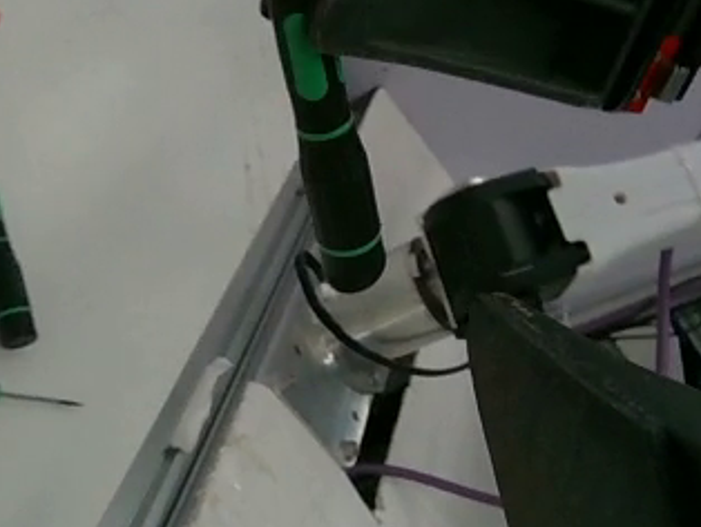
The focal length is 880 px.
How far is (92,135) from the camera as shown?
477 millimetres

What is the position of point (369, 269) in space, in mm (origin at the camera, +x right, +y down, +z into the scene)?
(4, 1, 207)

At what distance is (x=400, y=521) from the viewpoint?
1.858 feet

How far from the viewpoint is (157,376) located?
44.7 centimetres

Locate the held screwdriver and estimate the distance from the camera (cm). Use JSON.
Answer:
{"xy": [322, 139], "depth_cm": 18.8}

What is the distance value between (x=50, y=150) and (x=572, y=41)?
0.314 m

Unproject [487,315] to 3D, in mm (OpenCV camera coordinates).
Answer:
(22, 8, 146)

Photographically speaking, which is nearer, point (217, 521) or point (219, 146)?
point (217, 521)

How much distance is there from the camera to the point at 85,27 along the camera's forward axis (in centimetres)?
50.9

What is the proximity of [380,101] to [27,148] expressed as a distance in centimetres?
42.7

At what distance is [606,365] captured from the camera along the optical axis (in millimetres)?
112

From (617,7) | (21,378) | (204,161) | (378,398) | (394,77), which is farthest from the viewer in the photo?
(394,77)

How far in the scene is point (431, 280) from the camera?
1.751 ft

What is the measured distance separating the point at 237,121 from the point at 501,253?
0.221m

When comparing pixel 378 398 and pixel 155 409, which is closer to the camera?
pixel 155 409

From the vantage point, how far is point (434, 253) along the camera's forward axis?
525mm

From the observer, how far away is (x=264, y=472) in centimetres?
47.6

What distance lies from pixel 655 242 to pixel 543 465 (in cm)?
40.3
